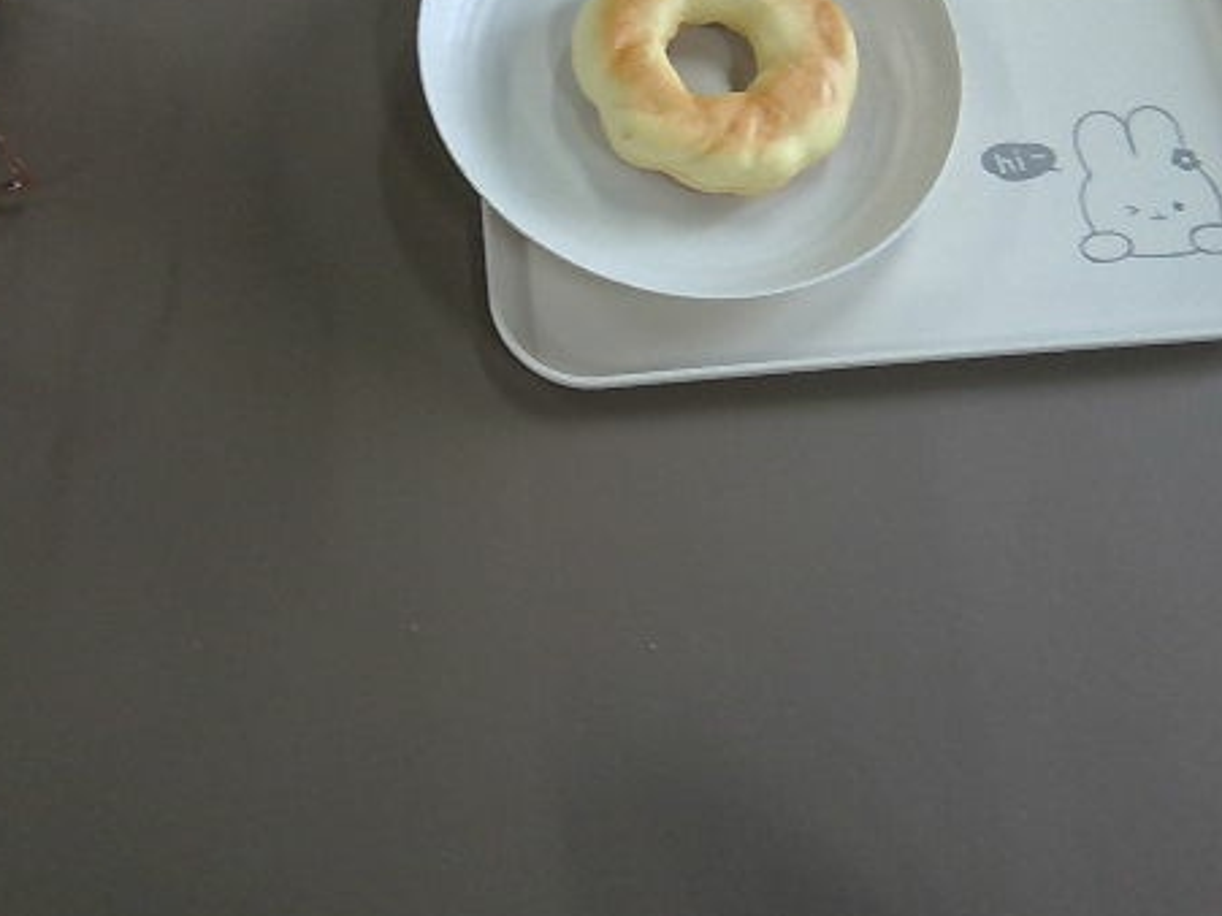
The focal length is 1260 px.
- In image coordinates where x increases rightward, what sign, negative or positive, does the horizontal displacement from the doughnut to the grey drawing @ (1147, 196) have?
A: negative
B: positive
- B
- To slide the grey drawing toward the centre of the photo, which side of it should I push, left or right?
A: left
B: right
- B
